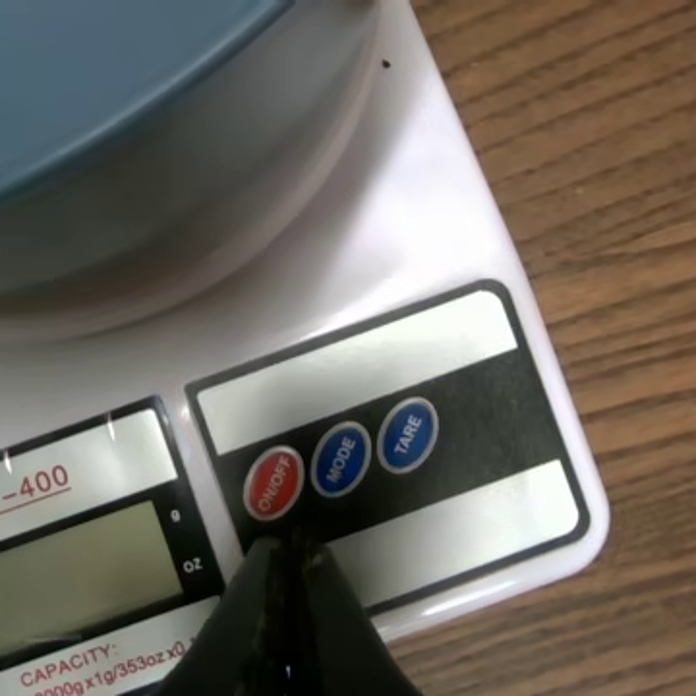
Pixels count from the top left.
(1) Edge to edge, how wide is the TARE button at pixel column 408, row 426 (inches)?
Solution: 0.5 inches
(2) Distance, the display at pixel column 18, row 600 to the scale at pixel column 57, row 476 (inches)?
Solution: 1.0 inches
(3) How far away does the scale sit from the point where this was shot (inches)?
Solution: 5.0 inches
